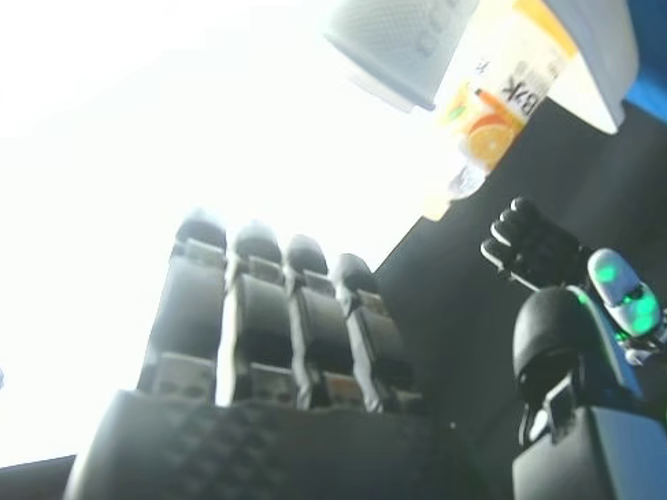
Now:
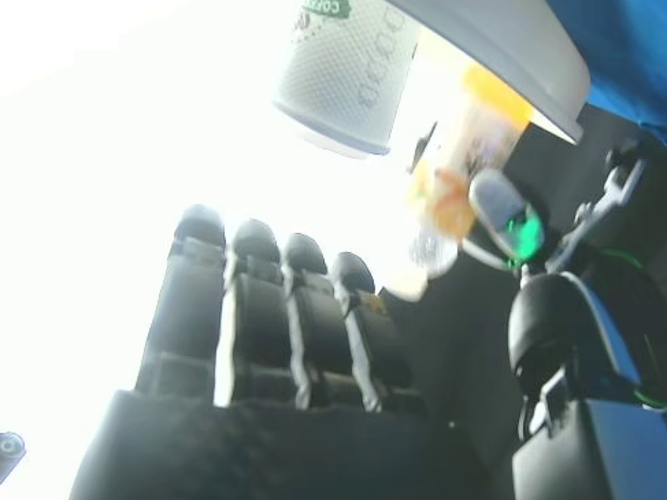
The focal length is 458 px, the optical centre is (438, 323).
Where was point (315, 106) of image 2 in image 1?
[372, 45]
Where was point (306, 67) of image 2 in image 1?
[367, 2]
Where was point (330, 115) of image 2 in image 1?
[387, 58]
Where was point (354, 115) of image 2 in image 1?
[410, 62]
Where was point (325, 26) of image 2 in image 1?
out of view
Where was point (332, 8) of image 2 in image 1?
out of view
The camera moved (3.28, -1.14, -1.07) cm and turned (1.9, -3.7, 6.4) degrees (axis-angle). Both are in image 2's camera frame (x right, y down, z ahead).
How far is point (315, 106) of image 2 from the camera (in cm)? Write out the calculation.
Same point in image 1: (372, 45)
Lens distortion: small
Without the rotation = (372, 45) rotated by (-1.9, 3.7, -6.4) degrees = (374, 75)
Parallax in x = 374 - 315 = 59 px
Pixels from centre = 374 - 438 = -64 px
Depth = (focal length · move right - pixels from centre · move ahead) / parallax = (458 · 3.28 - (-64) · (-1.07)) / 59 = (1502.24 - 68.48) / 59 = 1433.76 / 59 = 24.3 cm
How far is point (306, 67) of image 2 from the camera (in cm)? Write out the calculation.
Same point in image 1: (367, 2)
Lens distortion: small
Without the rotation = (367, 2) rotated by (-1.9, 3.7, -6.4) degrees = (365, 35)
Parallax in x = 365 - 306 = 59 px
Pixels from centre = 365 - 438 = -73 px
Depth = (focal length · move right - pixels from centre · move ahead) / parallax = (458 · 3.28 - (-73) · (-1.07)) / 59 = (1502.24 - 78.11) / 59 = 1424.13 / 59 = 24.1 cm
